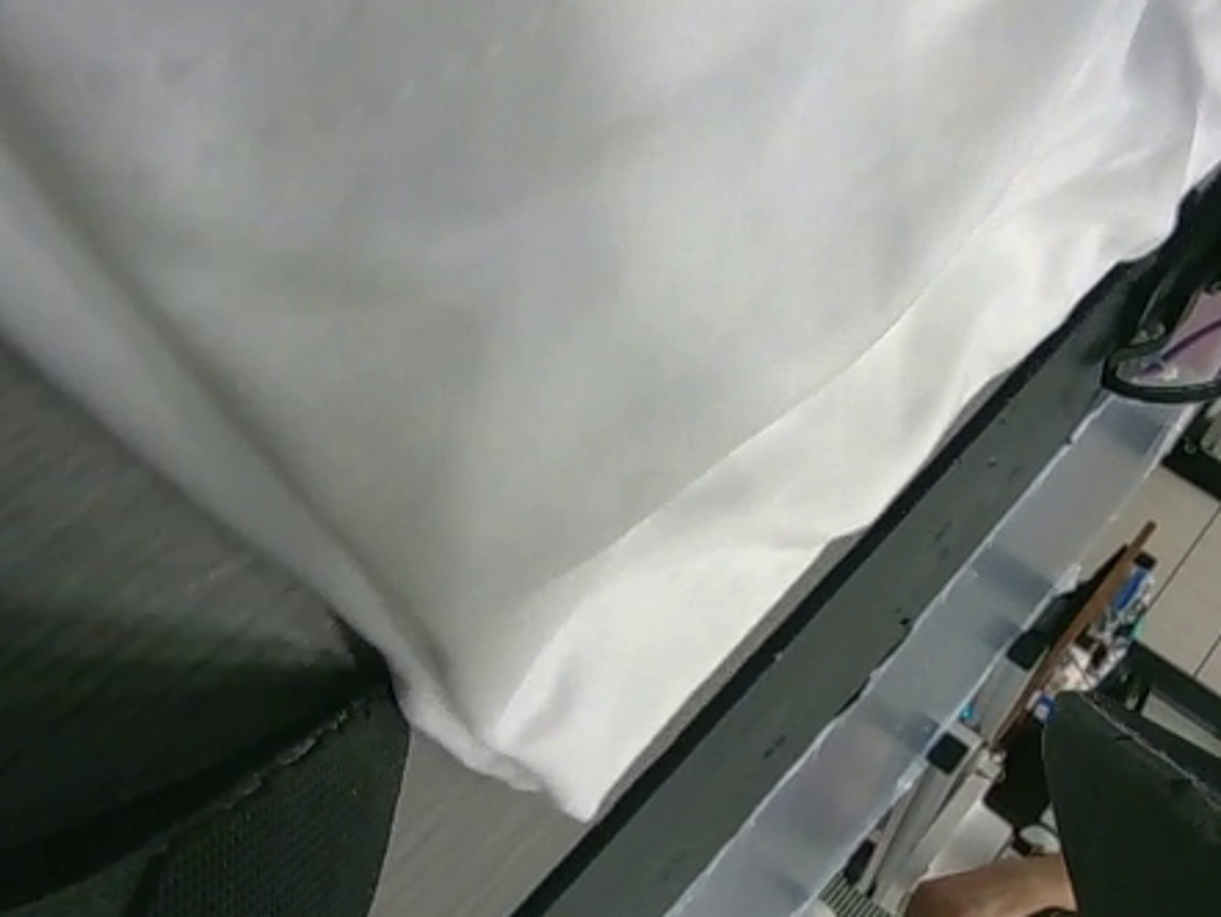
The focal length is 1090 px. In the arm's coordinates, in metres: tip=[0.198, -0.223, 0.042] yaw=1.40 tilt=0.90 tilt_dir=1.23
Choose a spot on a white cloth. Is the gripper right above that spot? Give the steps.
White cloth: pixel (545, 255)
Spot straight below the gripper: (604, 603)
Error right in the picture ≈ -0.006 m
Error up in the picture ≈ 0.075 m
Picture right, in the arm's axes = (cos(yaw), sin(yaw)) = (cos(1.40), sin(1.40)) = (0.170, 0.985)
Picture up, in the arm's axes = (-sin(yaw), cos(yaw)) = (-0.985, 0.170)
Move = error right · picture right + error up · picture up = -0.006 · (0.170, 0.985) + 0.075 · (-0.985, 0.170) = (-0.075, 0.007) m
New position = tip + move = (0.198, -0.223) + (-0.075, 0.007) = (0.123, -0.216) m
Length of the move = √((-0.075)² + 0.007²) = 0.075 m
Lined up (within 0.02 m)? 0.075 ≥ 0.02, so no
